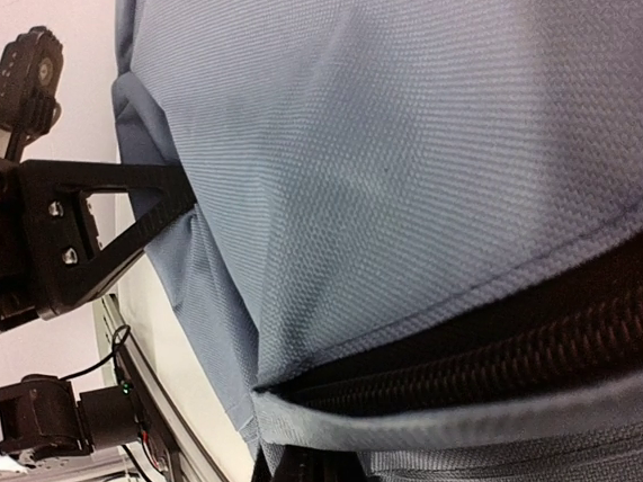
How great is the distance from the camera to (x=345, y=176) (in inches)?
2.91

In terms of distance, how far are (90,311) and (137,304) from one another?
182mm

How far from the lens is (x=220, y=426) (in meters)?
0.224

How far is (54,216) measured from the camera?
0.442ft

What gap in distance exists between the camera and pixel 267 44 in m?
0.089

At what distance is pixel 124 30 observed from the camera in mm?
144

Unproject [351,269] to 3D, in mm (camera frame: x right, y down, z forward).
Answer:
(6, 6, 74)

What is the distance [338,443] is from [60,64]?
0.713ft

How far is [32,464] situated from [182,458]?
159mm

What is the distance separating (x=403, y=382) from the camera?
0.222ft

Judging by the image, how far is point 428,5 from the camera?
5.9 cm

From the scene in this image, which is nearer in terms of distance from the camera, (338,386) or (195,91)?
(338,386)

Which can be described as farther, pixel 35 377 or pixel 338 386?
pixel 35 377

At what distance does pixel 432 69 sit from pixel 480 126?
1.4 centimetres

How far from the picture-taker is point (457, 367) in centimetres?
6.0

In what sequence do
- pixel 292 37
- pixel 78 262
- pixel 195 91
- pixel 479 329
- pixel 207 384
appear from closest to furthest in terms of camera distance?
1. pixel 479 329
2. pixel 292 37
3. pixel 195 91
4. pixel 78 262
5. pixel 207 384

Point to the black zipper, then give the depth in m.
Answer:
(515,350), 0.054 m

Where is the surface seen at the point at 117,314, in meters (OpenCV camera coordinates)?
(-0.266, 0.095, 0.454)
